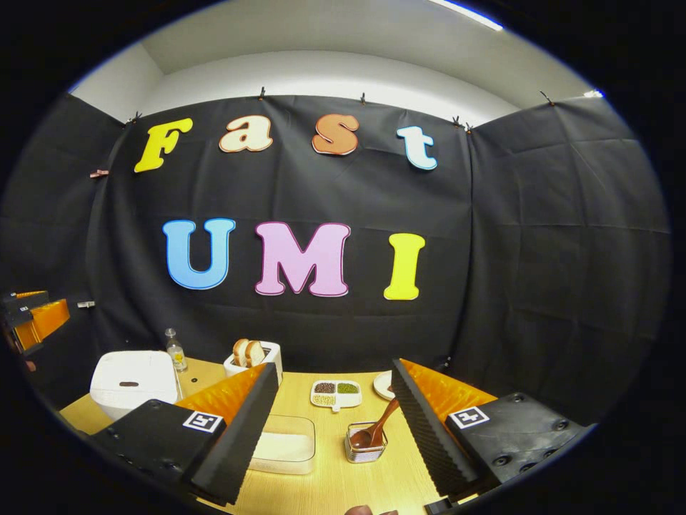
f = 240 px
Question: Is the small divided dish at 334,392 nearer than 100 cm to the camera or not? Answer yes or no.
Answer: Yes

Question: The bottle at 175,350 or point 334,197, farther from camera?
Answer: Point 334,197

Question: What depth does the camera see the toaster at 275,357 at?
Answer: 61.4 cm

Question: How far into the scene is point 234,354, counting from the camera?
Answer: 53.9 cm

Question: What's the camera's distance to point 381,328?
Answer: 90.0 cm

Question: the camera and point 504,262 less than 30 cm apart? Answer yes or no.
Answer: No

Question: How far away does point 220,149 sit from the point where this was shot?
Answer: 80.4 cm

